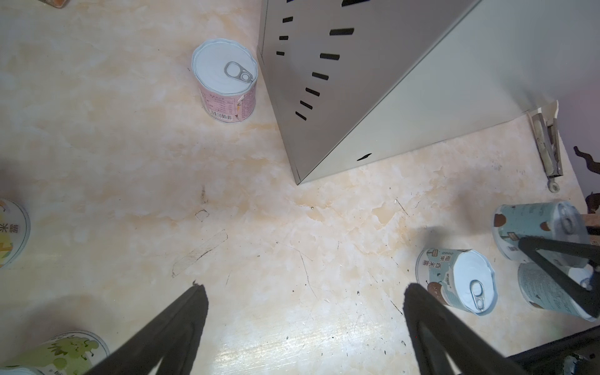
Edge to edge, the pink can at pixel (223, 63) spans 7 cm.
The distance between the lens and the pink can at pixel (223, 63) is 25 cm.
